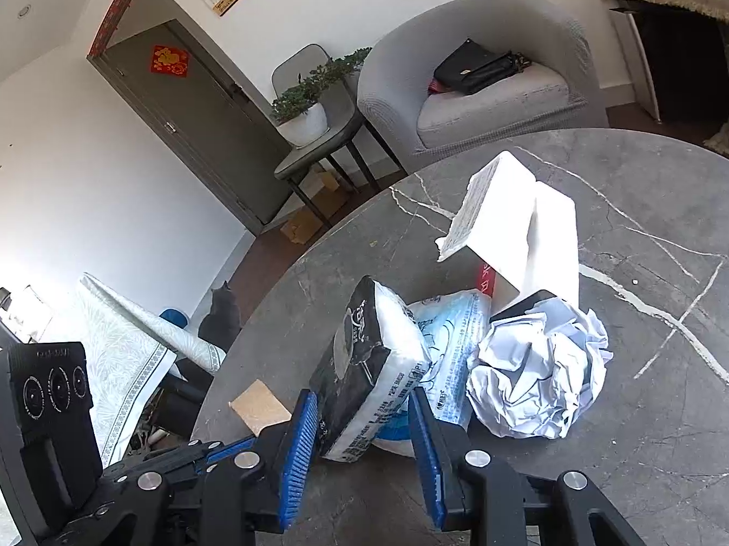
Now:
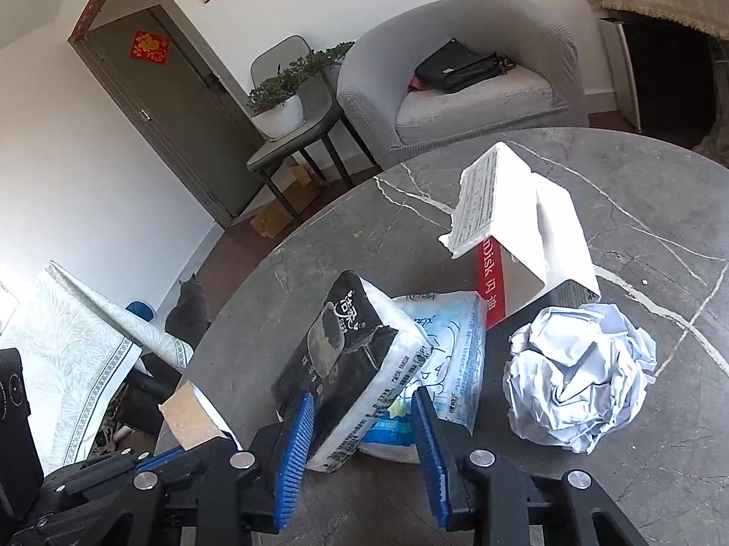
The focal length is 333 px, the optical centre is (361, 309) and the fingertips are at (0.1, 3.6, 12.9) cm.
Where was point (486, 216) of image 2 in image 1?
[469, 226]
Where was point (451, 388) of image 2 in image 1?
[441, 385]
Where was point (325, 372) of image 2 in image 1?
[341, 377]
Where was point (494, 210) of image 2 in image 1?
[476, 221]
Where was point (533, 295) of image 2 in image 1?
[508, 302]
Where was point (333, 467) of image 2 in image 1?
[351, 459]
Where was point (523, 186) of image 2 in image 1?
[520, 196]
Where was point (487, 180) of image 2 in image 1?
[483, 190]
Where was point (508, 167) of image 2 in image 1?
[504, 178]
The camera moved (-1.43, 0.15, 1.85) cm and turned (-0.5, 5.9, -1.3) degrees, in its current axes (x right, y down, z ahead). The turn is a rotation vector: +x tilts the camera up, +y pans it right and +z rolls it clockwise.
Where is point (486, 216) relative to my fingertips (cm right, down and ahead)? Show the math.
Same point in image 1: (469, 226)
Lens distortion: small
Corrected for the turn = (469, 226) rotated by (0.5, -5.9, 1.3) degrees = (434, 227)
Parallax in x = 434 − 486 = -52 px
Pixels from centre = 434 − 361 = 73 px
Depth = (focal length × move right − pixels from centre × move ahead) / parallax = (333 × (-1.43) − 73 × 1.85) / (-52) = (-476.19 − 135.05) / (-52) = -611.24 / (-52) = 11.8 cm
Right of the camera ≈ 4.8 cm
Down from the camera ≈ -3.6 cm
Offset = (right, down, depth) − fingertips = (4.8, -3.6, 11.8) − (0.1, 3.6, 12.9) = (4.7, -7.2, -1.1) cm
Between the fingers? no
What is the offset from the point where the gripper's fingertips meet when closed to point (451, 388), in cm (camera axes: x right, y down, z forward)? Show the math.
Same point in image 1: (441, 385)
Lens distortion: small
Corrected for the turn = (441, 385) rotated by (0.5, -5.9, 1.3) degrees = (404, 382)
Parallax in x = 404 − 451 = -47 px
Pixels from centre = 404 − 361 = 43 px
Depth = (focal length × move right − pixels from centre × move ahead) / parallax = (333 × (-1.43) − 43 × 1.85) / (-47) = (-476.19 − 79.55) / (-47) = -555.74 / (-47) = 11.8 cm
Right of the camera ≈ 3.4 cm
Down from the camera ≈ 2.9 cm
Offset = (right, down, depth) − fingertips = (3.4, 2.9, 11.8) − (0.1, 3.6, 12.9) = (3.3, -0.7, -1.1) cm
Between the fingers? maybe
